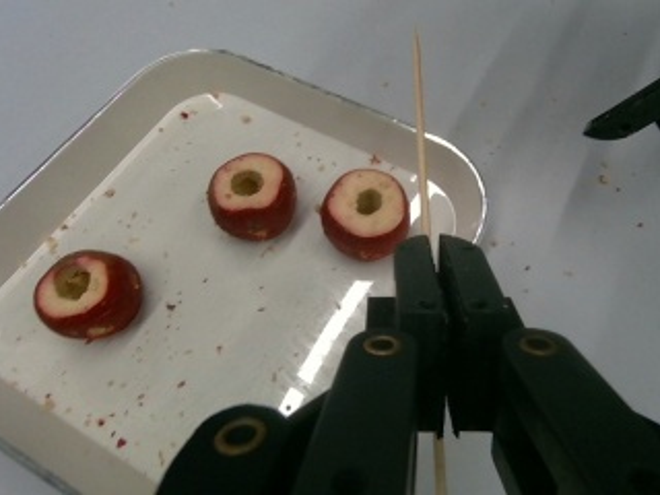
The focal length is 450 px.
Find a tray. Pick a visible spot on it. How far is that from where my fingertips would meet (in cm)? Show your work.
Where the fingertips would meet: at (426, 277), depth: about 11.4 cm
Tray: at (93, 407), depth: about 14.0 cm
Ahead = object depth - fingertip depth = 14.0 - 11.4 = 2.6 cm
Right of the fingertips: about -10.2 cm
Down from the fingertips: about 4.3 cm
Straight-line distance = sqrt(ahead^2 + right^2 + down^2) = sqrt(2.6^2 + (-10.2)^2 + 4.3^2) = 11.4 cm
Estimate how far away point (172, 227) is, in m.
0.167
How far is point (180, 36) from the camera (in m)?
0.215
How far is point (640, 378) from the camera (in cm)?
14.7
